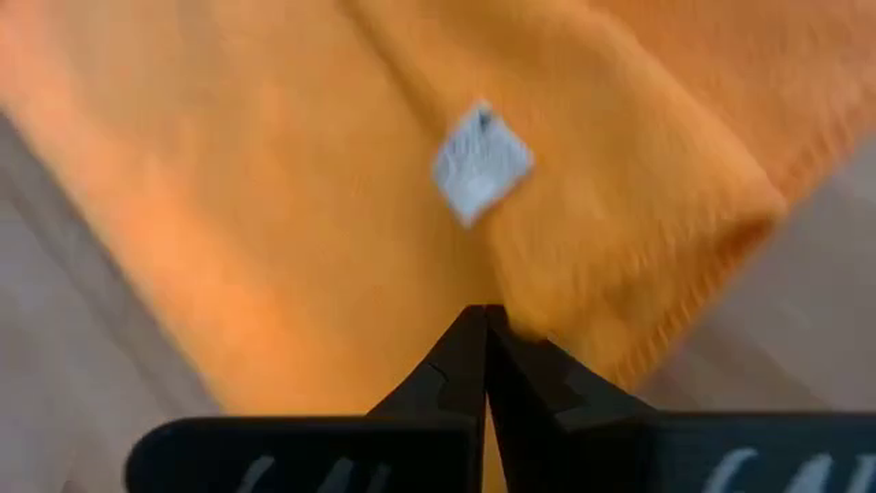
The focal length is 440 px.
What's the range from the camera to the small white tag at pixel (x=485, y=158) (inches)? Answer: 4.3in
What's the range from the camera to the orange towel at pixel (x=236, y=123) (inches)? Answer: 6.1in
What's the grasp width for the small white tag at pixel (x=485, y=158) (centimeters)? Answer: 2.3cm
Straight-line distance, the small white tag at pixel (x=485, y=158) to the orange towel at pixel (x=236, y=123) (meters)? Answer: 0.097m
